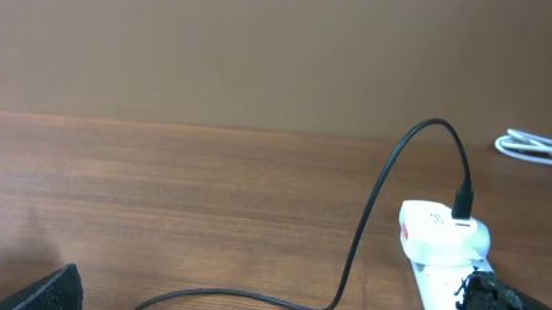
### What distance is pixel [485, 42] from the camera at?
Pixel [485, 42] has a depth from the camera of 21.9 in.

### the depth at pixel [213, 55]?
The distance between the camera and pixel [213, 55] comes out to 23.4 in.

### Which is at less depth: pixel [138, 3] or pixel [238, 227]?
Comparing how far pixel [138, 3] and pixel [238, 227] are from the camera, the nearer is pixel [238, 227].

### From the camera, how far is pixel [27, 21]?
The distance from the camera to pixel [27, 21] is 23.2 in.

### Measured from the camera, is pixel [310, 255] farther than pixel [271, 93]?
no

